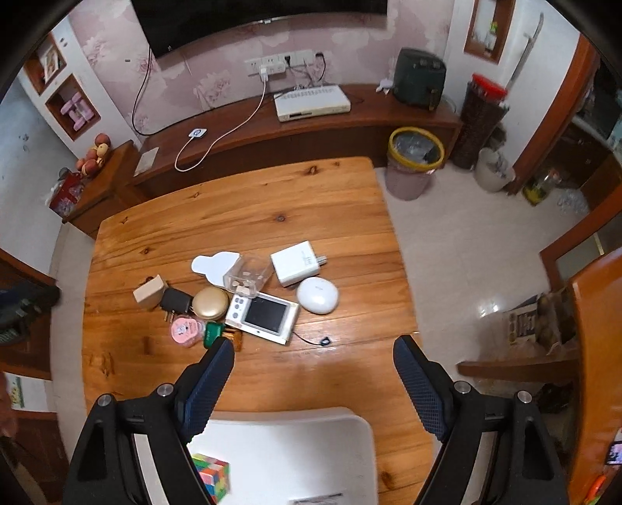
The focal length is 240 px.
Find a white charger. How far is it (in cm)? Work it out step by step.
Position in the image: (296, 263)
Edge pixels: (275, 272), (316, 255)
Apparent size = √((316 − 275)² + (272 − 255)²) = 44 px
Actual size ≈ 5.7 cm
Distance = focal length × actual size / apparent size = 240 × 5.7 / 44 = 31.1 cm
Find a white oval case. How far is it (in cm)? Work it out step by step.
Position in the image: (318, 294)
Edge pixels: (296, 288), (338, 302)
Apparent size = √((338 − 296)² + (302 − 288)²) = 44 px
Actual size ≈ 5.6 cm
Distance = focal length × actual size / apparent size = 240 × 5.6 / 44 = 30.5 cm
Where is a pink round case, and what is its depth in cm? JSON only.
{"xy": [186, 329], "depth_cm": 29.8}
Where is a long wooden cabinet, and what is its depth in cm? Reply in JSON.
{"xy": [296, 128], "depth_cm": 84.9}
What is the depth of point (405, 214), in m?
1.08
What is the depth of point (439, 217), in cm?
106.1
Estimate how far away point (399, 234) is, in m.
1.04
